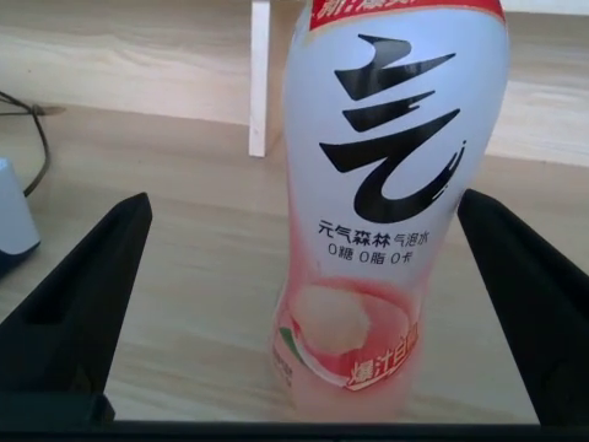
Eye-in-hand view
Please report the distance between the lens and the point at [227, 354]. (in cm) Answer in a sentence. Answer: Relative to the camera, the point at [227, 354] sits at a depth of 21.4cm.
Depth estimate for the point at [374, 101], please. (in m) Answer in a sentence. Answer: The camera sees the point at [374, 101] at a depth of 0.098m.
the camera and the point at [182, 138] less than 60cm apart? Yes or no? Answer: Yes
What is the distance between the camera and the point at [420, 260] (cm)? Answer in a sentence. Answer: The point at [420, 260] sits 13.3cm from the camera.
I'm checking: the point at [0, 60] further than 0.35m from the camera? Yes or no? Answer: Yes
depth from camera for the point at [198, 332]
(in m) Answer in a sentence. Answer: The camera sees the point at [198, 332] at a depth of 0.225m.
